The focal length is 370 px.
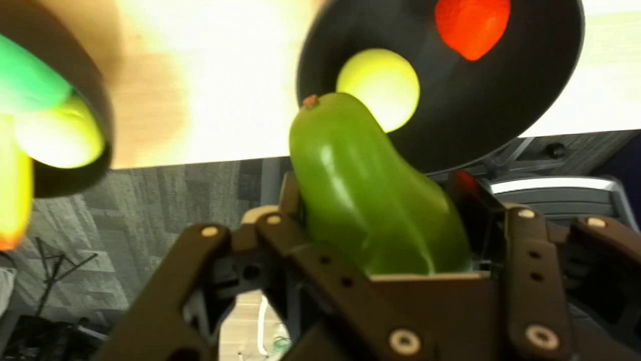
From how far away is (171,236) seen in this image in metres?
2.232

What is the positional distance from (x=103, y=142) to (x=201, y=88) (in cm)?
8.6

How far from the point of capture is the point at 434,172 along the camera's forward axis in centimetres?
27.5

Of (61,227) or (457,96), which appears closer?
(457,96)

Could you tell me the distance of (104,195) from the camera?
1888mm

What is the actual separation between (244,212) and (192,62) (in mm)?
1824

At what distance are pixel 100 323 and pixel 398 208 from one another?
4108 millimetres

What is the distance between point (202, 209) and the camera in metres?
2.020

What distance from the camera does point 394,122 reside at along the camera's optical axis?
0.264 meters

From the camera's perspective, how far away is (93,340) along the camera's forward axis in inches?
136.87

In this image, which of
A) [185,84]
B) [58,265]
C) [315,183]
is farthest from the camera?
[58,265]

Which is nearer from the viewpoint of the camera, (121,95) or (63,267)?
(121,95)

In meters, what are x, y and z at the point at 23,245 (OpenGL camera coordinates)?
(-1.821, -0.385, -2.247)

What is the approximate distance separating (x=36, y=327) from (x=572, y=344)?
4168 mm

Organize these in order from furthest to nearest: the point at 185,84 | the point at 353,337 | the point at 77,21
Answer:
the point at 185,84 > the point at 77,21 > the point at 353,337

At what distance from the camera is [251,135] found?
34.9 centimetres

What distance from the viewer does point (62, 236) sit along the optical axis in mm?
2197

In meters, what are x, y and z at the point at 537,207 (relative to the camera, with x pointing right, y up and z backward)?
(0.714, -0.082, -1.218)

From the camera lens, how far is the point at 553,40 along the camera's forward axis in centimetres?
22.0

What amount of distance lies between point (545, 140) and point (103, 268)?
9.072ft

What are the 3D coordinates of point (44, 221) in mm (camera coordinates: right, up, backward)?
(-1555, -221, -2061)

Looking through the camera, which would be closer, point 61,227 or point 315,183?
point 315,183

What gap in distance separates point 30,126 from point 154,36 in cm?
10.6
